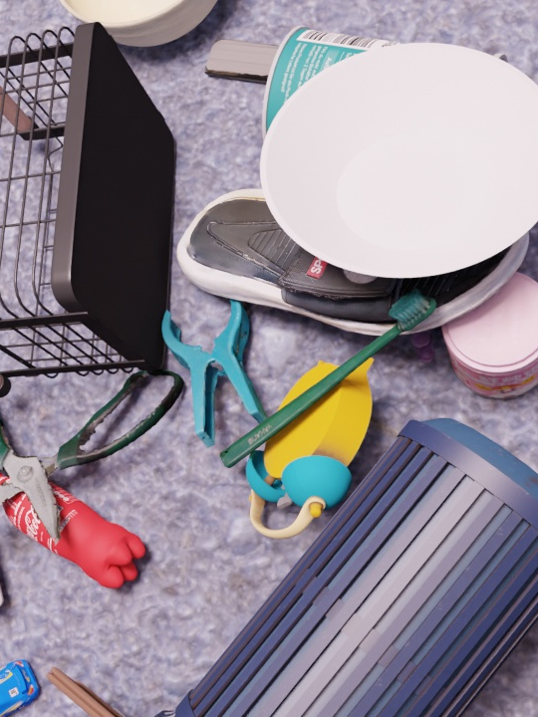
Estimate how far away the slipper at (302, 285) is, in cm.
61.1
